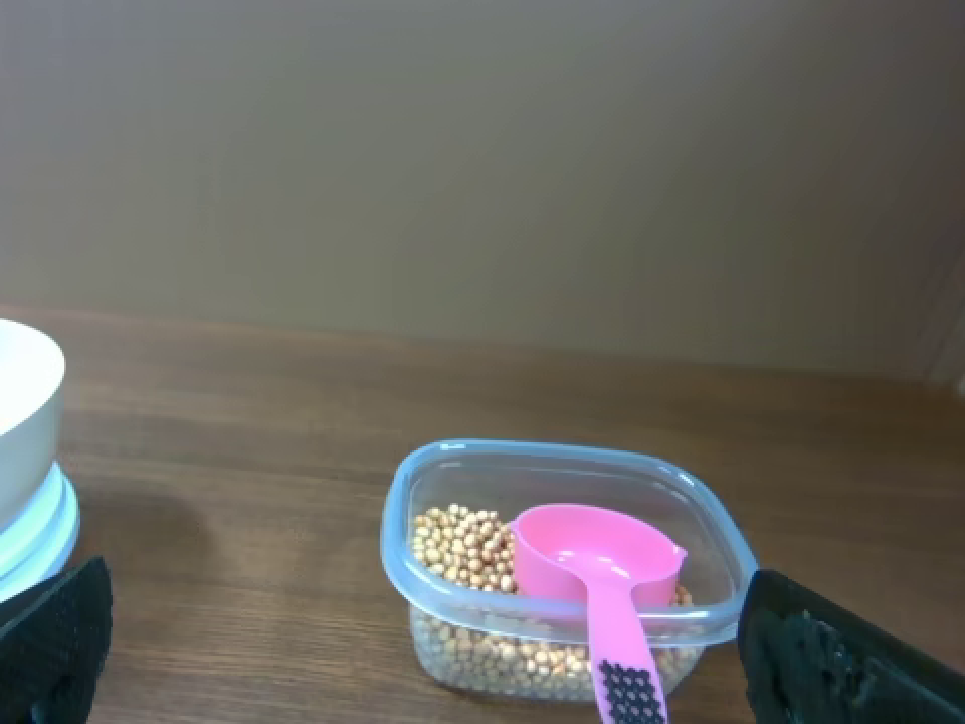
What's the left/right, up/down, in/out move that gets the jaws onto the container @ 503,630 (m)?

right by 0.03 m / down by 0.12 m / forward by 0.11 m

left or right of the jaws: the pink plastic scoop @ 565,572

right

What is the depth gap between the gripper fingertips and the pink plastic scoop @ 565,572, along the approach direction only (m)?

0.14 m

